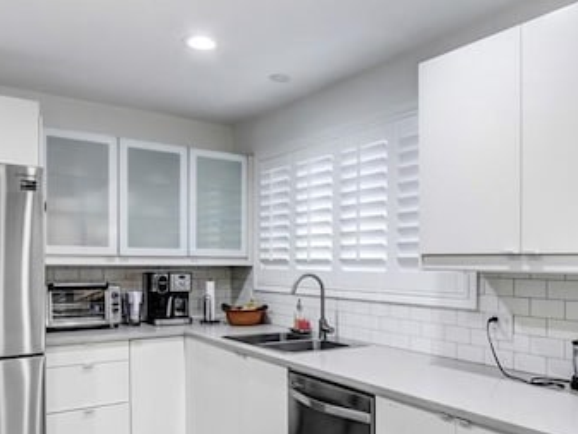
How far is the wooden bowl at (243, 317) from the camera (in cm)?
379.7
